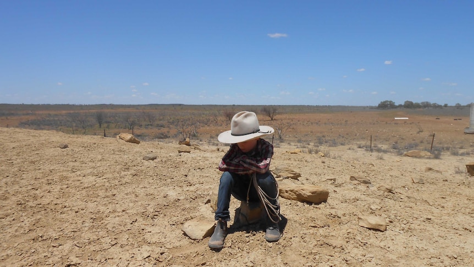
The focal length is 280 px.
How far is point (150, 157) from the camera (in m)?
5.246
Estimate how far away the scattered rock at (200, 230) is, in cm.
273.8
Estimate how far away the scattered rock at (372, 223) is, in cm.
286.0
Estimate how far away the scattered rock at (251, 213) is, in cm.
280.5
